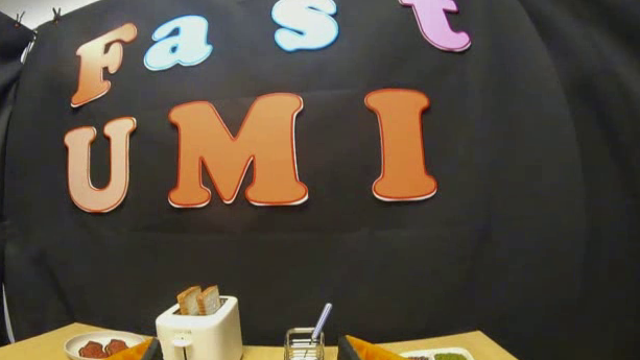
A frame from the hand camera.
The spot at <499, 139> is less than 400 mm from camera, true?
Nope
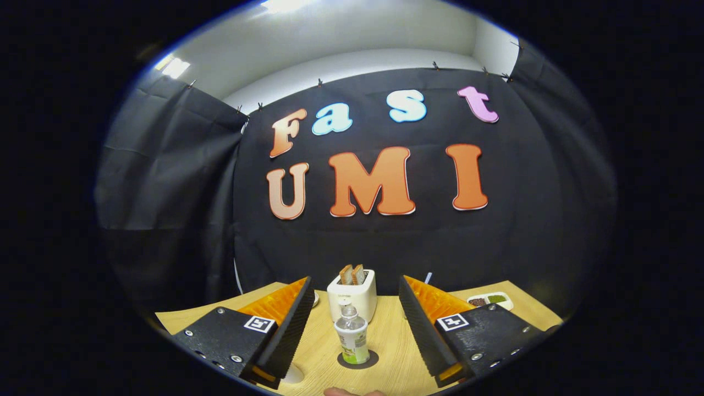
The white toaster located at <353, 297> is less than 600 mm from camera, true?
Yep
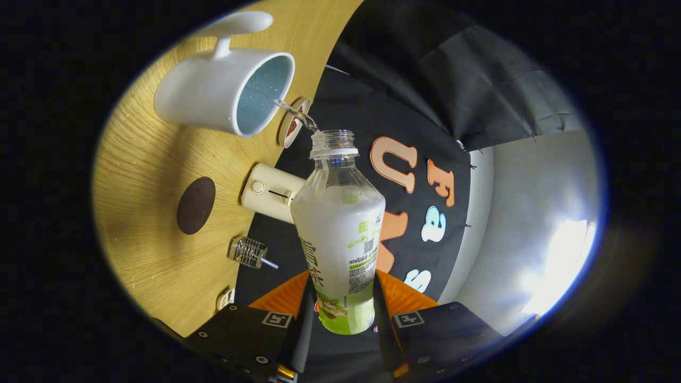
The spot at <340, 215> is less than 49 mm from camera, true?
Nope
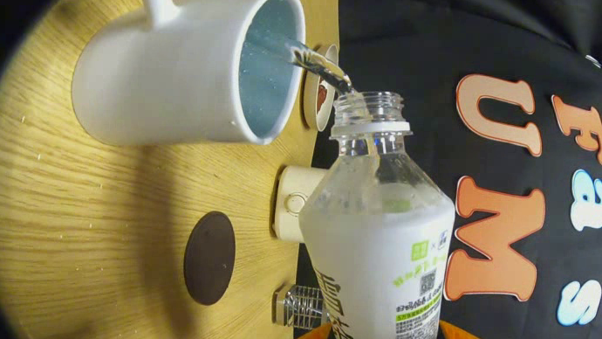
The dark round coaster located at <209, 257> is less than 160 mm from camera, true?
Nope
